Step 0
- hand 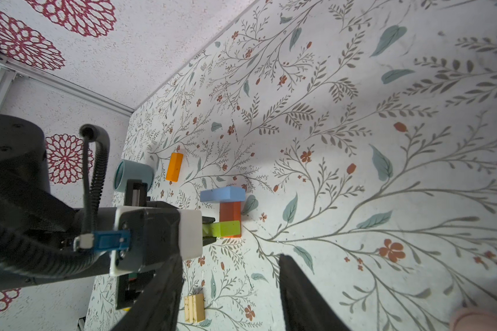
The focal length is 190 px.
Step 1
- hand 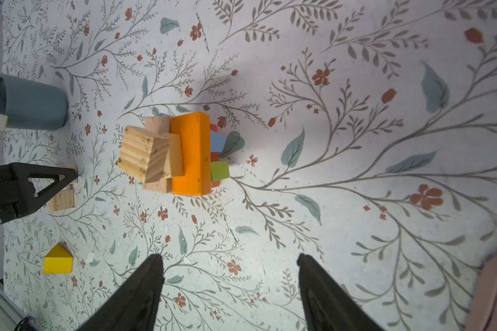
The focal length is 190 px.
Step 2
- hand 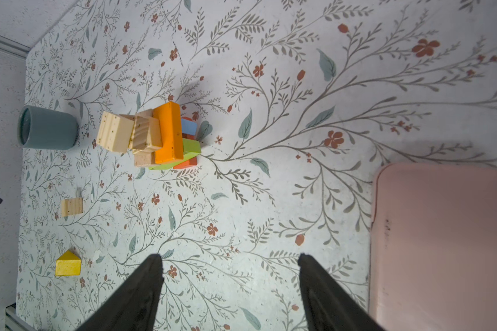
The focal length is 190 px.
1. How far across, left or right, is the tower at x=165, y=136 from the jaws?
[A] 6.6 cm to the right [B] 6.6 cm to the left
B
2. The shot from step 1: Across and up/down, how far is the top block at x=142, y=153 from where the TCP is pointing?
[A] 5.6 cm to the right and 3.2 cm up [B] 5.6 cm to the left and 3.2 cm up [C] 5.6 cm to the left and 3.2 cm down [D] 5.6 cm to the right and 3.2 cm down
B
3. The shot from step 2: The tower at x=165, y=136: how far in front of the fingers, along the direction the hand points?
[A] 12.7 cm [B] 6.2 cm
A
